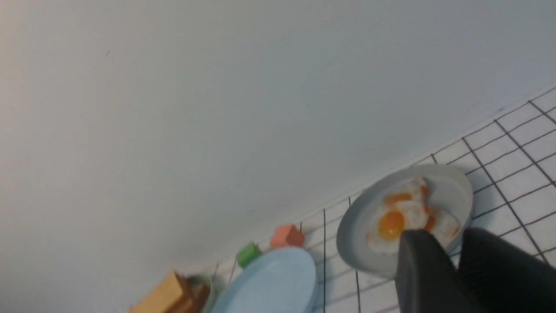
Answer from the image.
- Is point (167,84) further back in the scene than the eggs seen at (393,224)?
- yes
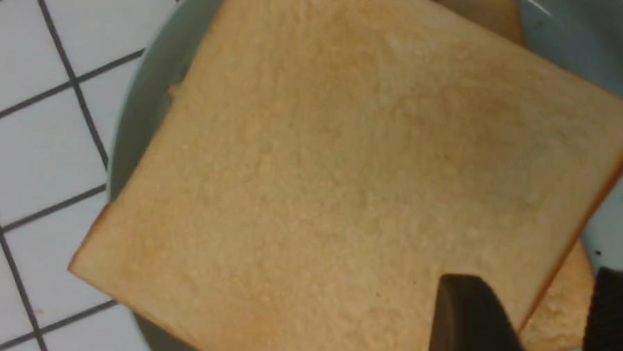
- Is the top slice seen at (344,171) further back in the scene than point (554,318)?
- no
